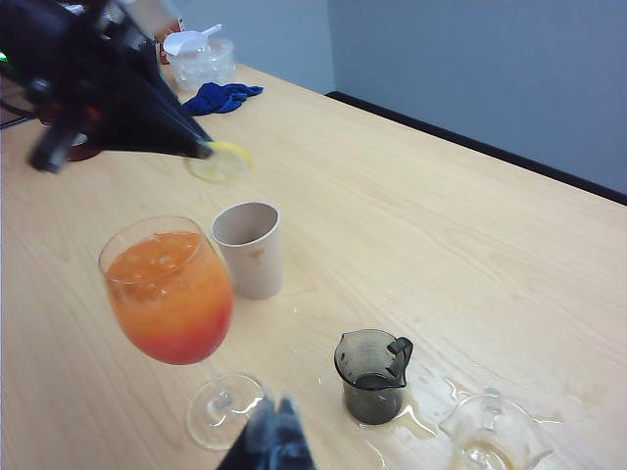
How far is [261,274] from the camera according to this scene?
484mm

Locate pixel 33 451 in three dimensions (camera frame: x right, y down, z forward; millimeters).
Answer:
(-256, 196, 398)

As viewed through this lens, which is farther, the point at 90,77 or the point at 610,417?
the point at 610,417

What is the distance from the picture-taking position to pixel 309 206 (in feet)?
2.12

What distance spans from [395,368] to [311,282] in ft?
0.54

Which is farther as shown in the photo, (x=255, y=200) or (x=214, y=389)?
(x=255, y=200)

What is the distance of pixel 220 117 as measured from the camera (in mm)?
917

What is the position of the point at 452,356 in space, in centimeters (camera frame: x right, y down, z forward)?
(12.8, 11.8, 42.9)

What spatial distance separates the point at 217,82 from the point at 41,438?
0.83 m

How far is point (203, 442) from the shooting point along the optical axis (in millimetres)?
390

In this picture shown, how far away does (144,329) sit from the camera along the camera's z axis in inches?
11.12

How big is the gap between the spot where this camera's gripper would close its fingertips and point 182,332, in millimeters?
205

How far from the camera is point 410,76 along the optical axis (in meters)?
2.11

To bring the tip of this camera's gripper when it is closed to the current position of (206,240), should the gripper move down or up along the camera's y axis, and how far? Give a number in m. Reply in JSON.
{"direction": "up", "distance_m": 0.033}

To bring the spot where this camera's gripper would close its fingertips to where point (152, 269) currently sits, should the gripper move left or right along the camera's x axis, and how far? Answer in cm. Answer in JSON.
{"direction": "left", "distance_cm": 9.9}

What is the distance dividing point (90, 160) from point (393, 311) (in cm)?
65.6

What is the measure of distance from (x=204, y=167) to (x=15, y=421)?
313mm

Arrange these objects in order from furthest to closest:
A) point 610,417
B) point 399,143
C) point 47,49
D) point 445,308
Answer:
point 399,143 → point 445,308 → point 610,417 → point 47,49

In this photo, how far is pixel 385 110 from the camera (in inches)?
92.57

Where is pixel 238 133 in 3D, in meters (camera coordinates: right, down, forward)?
(-0.154, -0.191, 0.854)

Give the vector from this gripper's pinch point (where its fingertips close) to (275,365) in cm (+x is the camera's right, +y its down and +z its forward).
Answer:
(-3.4, 9.4, 34.7)

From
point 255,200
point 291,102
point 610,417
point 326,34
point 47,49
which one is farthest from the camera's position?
point 326,34

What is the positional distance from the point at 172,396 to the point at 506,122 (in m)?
1.79

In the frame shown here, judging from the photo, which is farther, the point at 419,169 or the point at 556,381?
the point at 419,169

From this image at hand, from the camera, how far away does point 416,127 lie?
7.327 feet

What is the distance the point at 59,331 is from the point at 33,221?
10.49 inches

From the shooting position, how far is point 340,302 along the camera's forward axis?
1.631 feet
